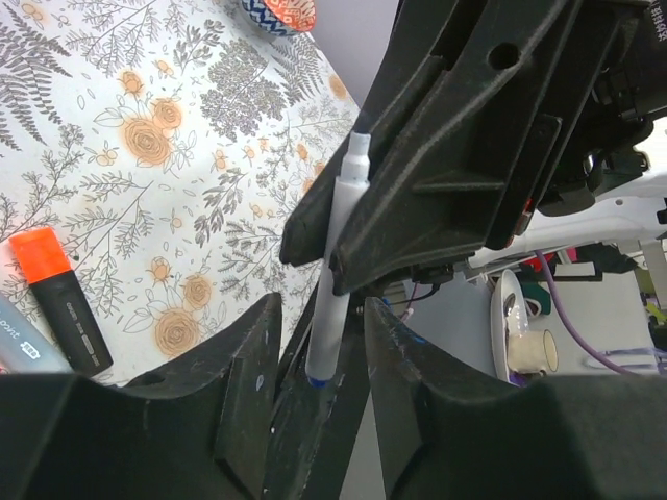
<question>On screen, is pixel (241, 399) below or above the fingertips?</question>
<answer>Below.</answer>
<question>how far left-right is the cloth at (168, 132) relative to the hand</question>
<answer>14.8cm left.</answer>
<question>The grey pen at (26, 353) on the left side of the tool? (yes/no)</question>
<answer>Yes.</answer>
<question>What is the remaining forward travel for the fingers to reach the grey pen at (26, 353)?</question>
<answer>Approx. 2.9cm.</answer>
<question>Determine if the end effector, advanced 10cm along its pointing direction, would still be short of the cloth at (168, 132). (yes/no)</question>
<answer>Yes.</answer>
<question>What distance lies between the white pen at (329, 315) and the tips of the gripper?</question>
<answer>Approx. 1.8cm.</answer>
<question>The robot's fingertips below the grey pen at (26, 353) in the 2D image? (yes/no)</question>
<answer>No.</answer>
